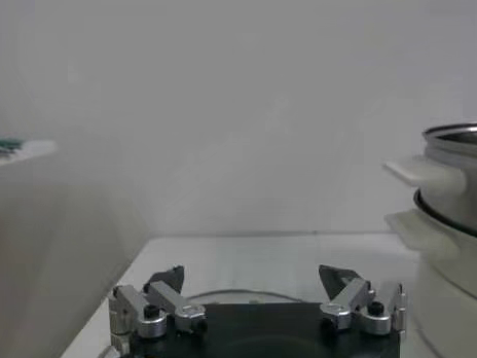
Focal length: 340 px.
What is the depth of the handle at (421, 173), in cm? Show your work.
True size: about 7.6 cm
Opposite edges: (389, 161), (464, 189)
Size in the image = sqrt((464 - 389)^2 + (189 - 161)^2) = 80 px
Depth = focal length * true size / size in the image = 340 * 7.6 / 80 = 32.3 cm
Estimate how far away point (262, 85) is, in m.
0.601
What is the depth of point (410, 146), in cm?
60.8
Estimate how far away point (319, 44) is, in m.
0.573
